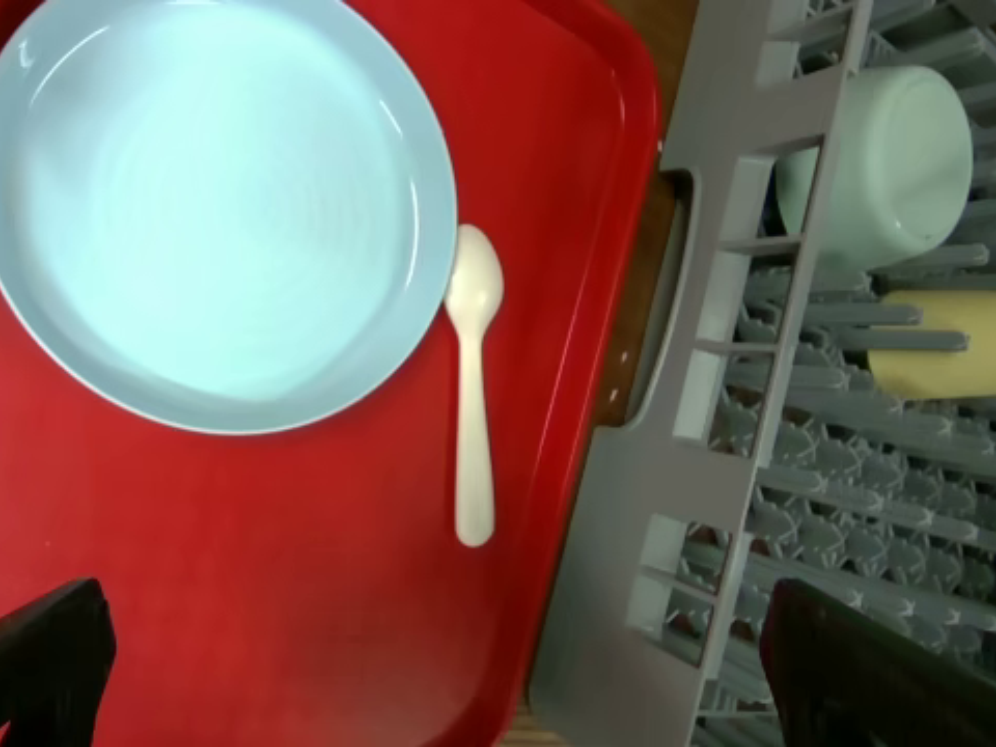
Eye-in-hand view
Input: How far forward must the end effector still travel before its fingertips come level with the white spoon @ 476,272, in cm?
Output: 24.3 cm.
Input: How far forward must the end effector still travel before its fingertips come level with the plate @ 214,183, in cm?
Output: 21.2 cm.
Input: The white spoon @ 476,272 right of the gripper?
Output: Yes.
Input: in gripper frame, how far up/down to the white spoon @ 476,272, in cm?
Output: Down: 2.6 cm.
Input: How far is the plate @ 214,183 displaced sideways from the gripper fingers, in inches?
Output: Left: 3.7 in.
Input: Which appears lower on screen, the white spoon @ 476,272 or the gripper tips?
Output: The gripper tips.
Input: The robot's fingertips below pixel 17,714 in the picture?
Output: No.
